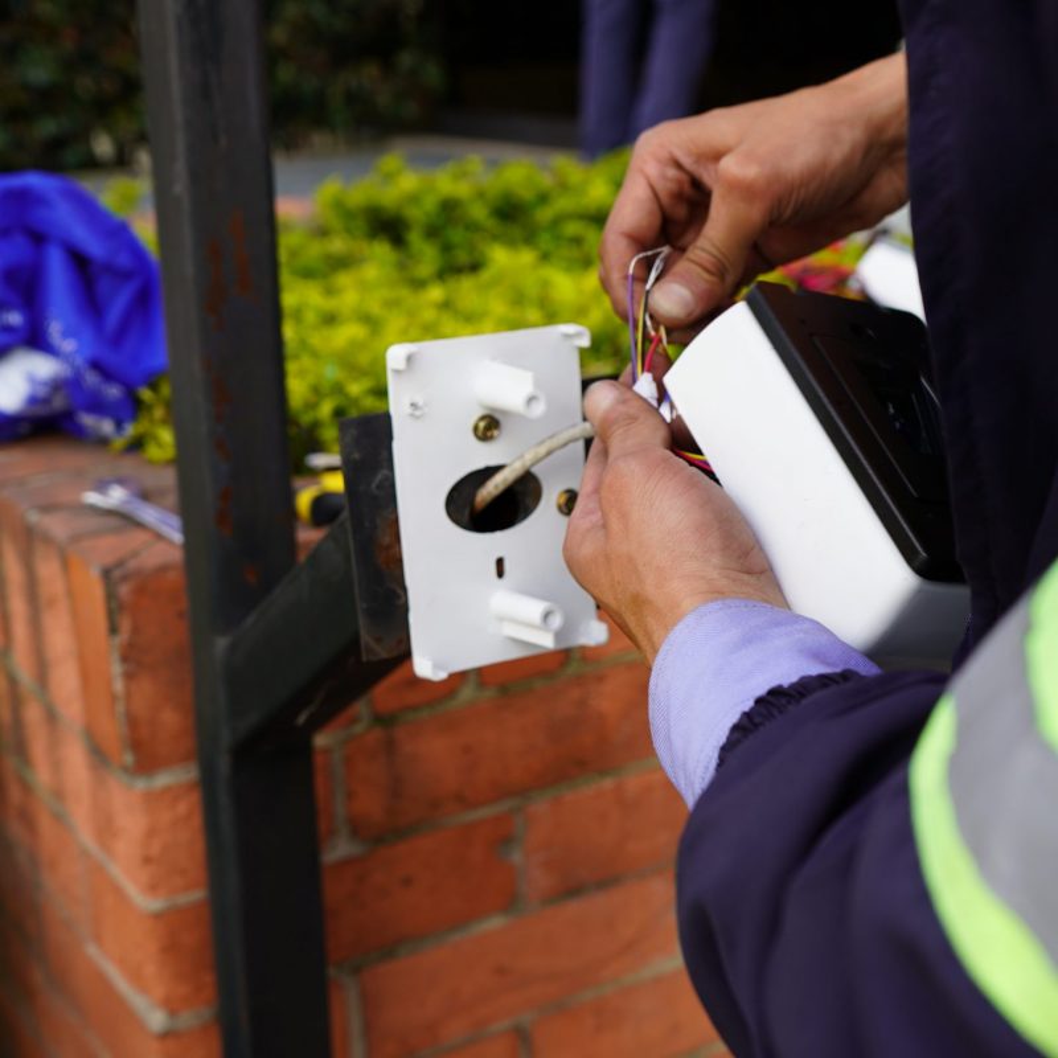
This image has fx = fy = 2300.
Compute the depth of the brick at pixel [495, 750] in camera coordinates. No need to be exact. around 1540mm
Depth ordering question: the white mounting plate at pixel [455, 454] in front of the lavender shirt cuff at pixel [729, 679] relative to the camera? no
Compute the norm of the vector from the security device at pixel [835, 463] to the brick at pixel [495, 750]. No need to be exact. around 586mm
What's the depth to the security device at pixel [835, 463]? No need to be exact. around 1003mm
